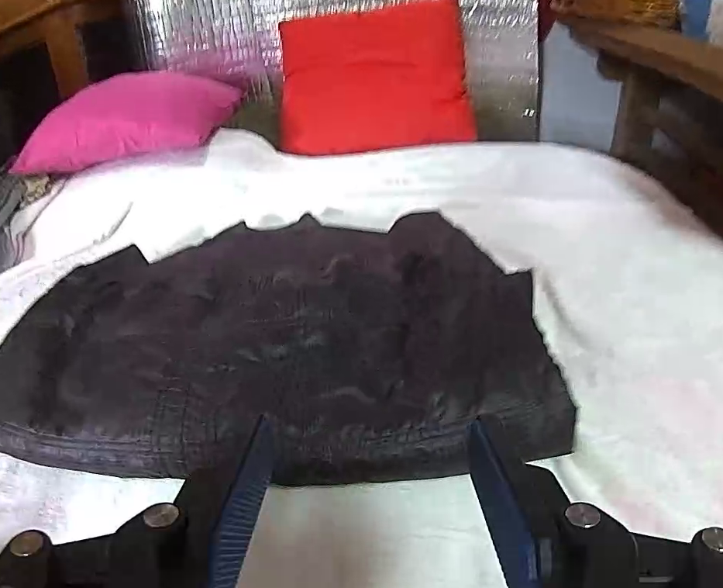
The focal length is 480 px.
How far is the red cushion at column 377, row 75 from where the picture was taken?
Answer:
About 90.5 cm.
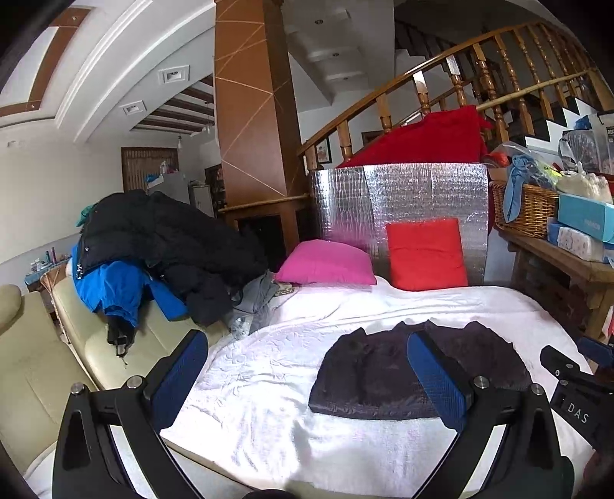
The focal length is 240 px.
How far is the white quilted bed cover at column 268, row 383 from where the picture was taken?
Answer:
About 55.6 cm.
